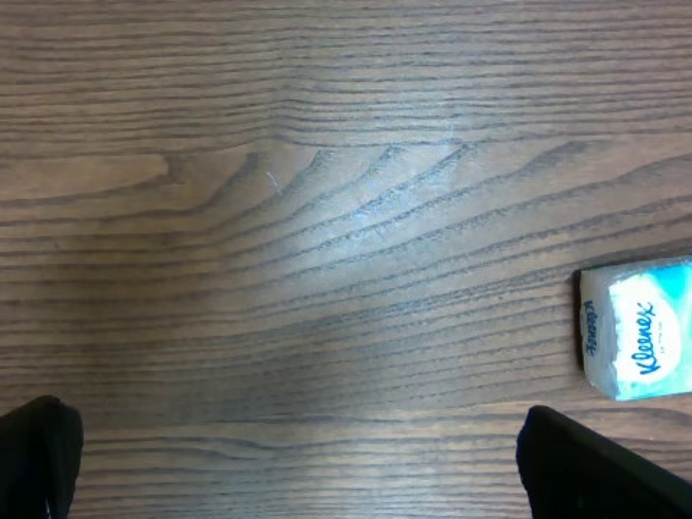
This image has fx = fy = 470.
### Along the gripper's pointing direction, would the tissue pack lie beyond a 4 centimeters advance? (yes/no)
yes

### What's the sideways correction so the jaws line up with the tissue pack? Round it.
right 15 centimeters

